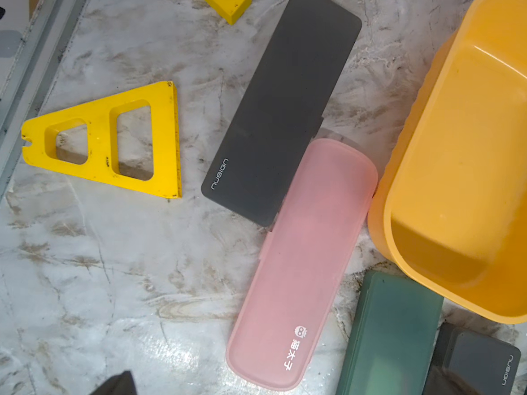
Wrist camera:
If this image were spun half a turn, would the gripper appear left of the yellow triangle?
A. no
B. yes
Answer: B
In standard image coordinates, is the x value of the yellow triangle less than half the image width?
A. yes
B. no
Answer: A
